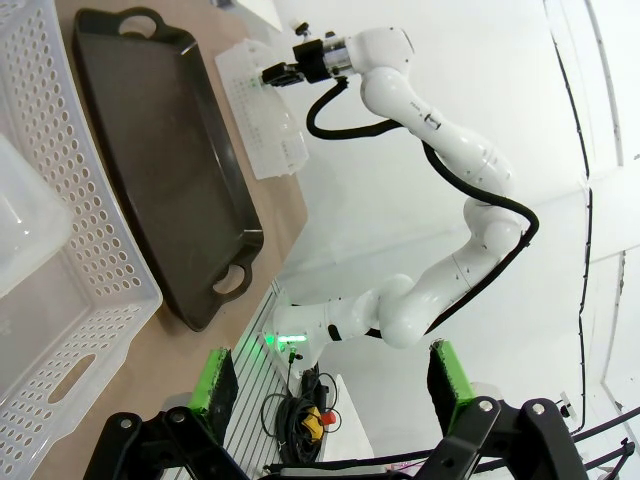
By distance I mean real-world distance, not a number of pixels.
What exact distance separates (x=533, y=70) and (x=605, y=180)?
660mm

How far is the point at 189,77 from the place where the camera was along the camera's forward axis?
0.51 metres

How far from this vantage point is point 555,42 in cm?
121.0

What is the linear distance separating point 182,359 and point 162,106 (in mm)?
330

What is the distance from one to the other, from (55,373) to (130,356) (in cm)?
11.6

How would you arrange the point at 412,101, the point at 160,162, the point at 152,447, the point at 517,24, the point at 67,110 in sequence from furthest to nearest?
the point at 517,24 → the point at 412,101 → the point at 160,162 → the point at 67,110 → the point at 152,447

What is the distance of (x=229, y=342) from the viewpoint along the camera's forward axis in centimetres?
48.8

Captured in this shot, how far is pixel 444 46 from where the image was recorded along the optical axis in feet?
4.40

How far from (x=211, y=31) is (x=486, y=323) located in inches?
73.43

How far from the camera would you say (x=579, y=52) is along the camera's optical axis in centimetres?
118.6

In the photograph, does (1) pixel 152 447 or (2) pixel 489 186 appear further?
(2) pixel 489 186

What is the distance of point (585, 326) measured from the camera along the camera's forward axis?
1.73 metres

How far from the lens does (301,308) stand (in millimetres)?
1015

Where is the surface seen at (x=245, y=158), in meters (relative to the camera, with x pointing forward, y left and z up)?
(0.689, 0.146, 0.170)

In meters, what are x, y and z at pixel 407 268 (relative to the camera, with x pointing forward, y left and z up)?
(1.787, -0.443, -0.120)

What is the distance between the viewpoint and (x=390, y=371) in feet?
6.51

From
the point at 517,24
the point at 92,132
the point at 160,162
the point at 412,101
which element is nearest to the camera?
the point at 92,132

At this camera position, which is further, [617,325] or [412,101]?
[617,325]

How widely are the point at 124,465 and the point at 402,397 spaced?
2.24 m

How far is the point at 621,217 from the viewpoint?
142.7 cm

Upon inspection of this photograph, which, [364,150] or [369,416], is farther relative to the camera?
[369,416]

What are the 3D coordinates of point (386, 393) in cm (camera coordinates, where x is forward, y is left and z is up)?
(205.9, -40.9, -90.7)

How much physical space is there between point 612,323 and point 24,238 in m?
2.57
